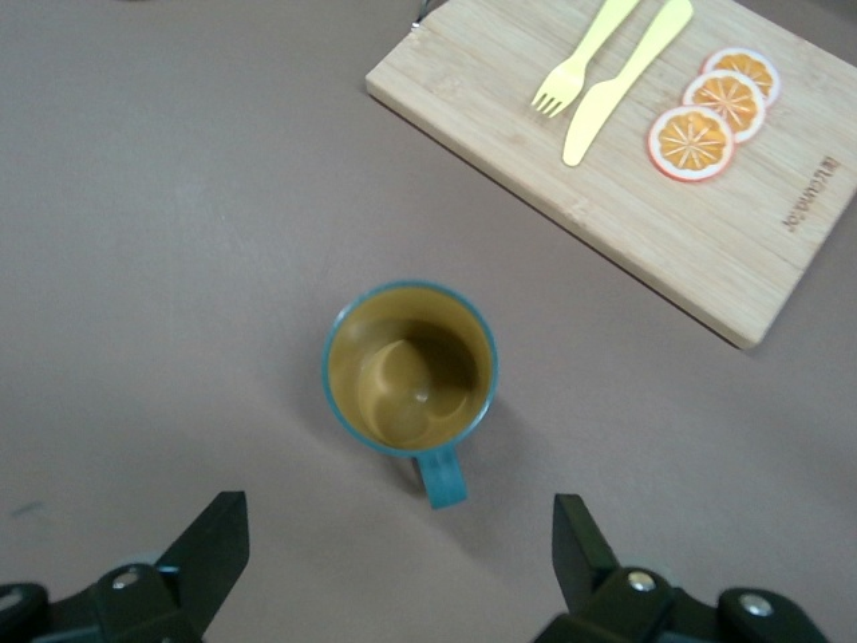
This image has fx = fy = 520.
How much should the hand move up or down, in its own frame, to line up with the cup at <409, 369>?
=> 2.0 cm up
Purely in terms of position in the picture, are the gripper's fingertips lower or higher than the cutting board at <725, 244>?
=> Lower
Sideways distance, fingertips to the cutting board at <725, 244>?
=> 20.7 cm right
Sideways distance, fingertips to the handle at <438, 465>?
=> 1.3 cm right
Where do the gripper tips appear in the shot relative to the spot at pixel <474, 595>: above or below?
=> Above
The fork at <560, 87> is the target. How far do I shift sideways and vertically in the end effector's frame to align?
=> 10.2 cm right / 21.6 cm up
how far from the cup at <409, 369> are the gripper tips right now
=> About 17.4 cm
